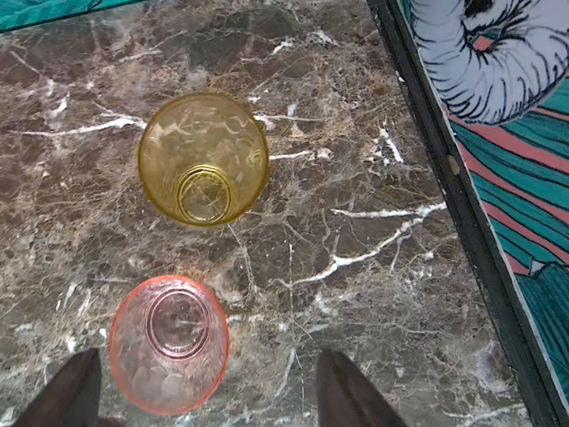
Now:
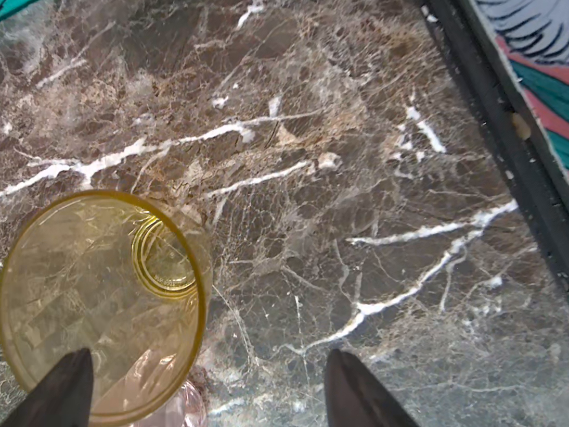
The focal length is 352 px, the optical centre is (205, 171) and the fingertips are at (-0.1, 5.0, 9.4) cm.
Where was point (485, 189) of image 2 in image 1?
[427, 192]
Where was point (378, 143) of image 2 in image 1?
[359, 148]
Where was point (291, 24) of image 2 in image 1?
[309, 59]
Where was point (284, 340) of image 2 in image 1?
[277, 275]
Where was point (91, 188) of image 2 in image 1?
[148, 140]
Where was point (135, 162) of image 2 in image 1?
[185, 128]
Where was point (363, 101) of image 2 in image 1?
[352, 119]
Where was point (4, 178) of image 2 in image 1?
[79, 121]
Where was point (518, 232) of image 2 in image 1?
[446, 224]
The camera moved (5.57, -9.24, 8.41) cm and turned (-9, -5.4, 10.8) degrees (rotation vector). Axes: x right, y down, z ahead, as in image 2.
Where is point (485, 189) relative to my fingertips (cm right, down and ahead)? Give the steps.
Same point in image 1: (427, 192)
Lens distortion: small
Without the rotation = (427, 192) rotated by (9, 5.4, -10.8) degrees = (474, 88)
Parallax in y = 88 - 189 = -101 px
Pixels from centre = 88 - 171 = -83 px
Depth = (focal length × move down - pixels from centre × move ahead) / parallax = (352 × (-9.24) - (-83) × 8.41) / (-101) = (-3252.48 - (-698.03)) / (-101) = -2554.45 / (-101) = 25.3 cm
Right of the camera = (x - centre x) × depth / focal length = (485 - 205) × 25.3 / 352 = 20.1 cm
Down from the camera = (y - centre y) × depth / focal length = (189 - 171) × 25.3 / 352 = 1.3 cm
From the fingertips = (right, down, depth) - fingertips = (20.1, 1.3, 25.3) - (-0.1, 5.0, 9.4) = (20.2, -3.7, 15.9) cm
Between the fingers? no
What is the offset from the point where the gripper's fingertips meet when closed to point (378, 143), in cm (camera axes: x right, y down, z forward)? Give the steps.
Same point in image 1: (359, 148)
Lens distortion: small
Without the rotation = (359, 148) rotated by (9, 5.4, -10.8) degrees = (393, 55)
Parallax in y = 55 - 143 = -88 px
Pixels from centre = 55 - 171 = -116 px
Depth = (focal length × move down - pixels from centre × move ahead) / parallax = (352 × (-9.24) - (-116) × 8.41) / (-88) = (-3252.48 - (-975.56)) / (-88) = -2276.92 / (-88) = 25.9 cm
Right of the camera = (x - centre x) × depth / focal length = (378 - 205) × 25.9 / 352 = 12.7 cm
Down from the camera = (y - centre y) × depth / focal length = (143 - 171) × 25.9 / 352 = -2.1 cm
From the fingertips = (right, down, depth) - fingertips = (12.7, -2.1, 25.9) - (-0.1, 5.0, 9.4) = (12.8, -7.1, 16.5) cm
Between the fingers? no
